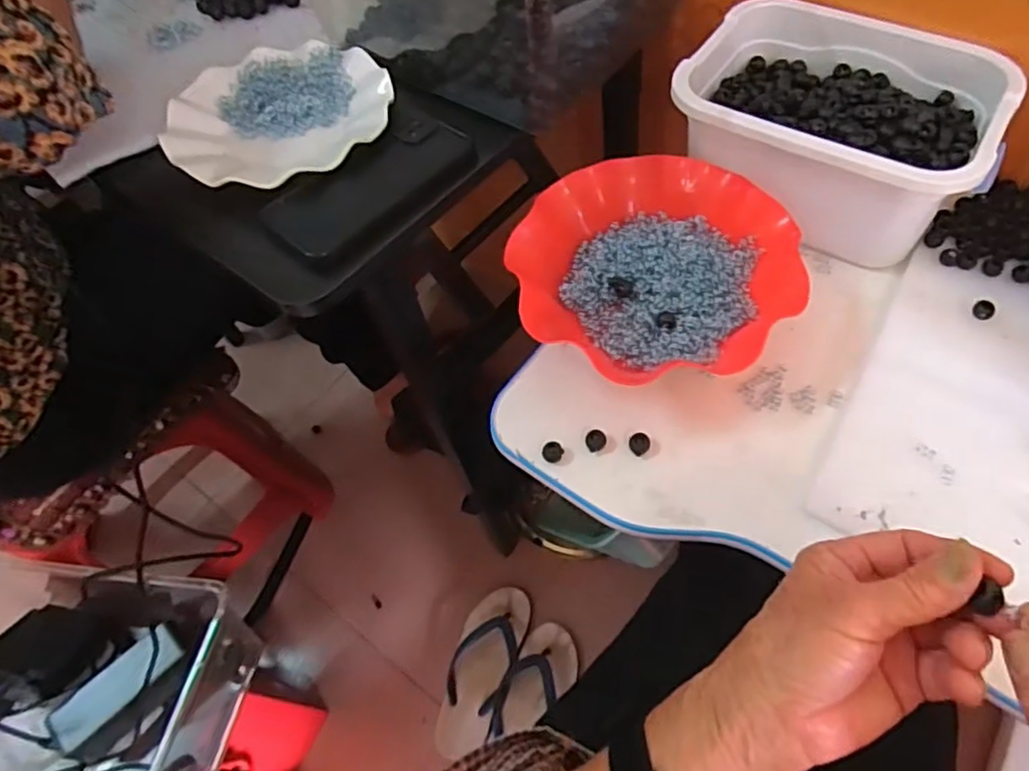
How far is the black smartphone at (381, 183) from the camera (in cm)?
49.6
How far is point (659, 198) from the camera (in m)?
0.488
